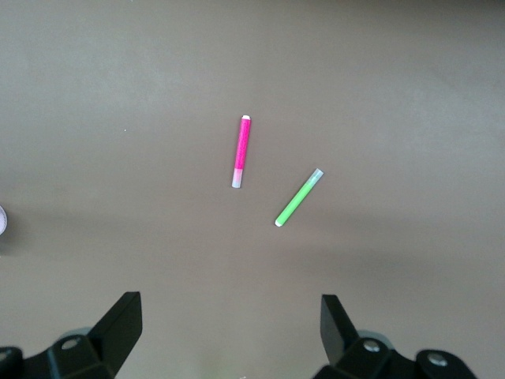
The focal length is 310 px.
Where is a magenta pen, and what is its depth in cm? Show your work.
Position in the image: (241, 152)
Opposite edges: (236, 188), (246, 115)
Apparent span = √((246 − 236)² + (188 − 115)²) = 74 px
Real span ≈ 13.4 cm
Distance = focal length × real span / apparent span = 310 × 13.4 / 74 = 56.1 cm
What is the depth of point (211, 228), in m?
0.595
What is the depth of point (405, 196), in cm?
58.3
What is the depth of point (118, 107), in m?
0.552
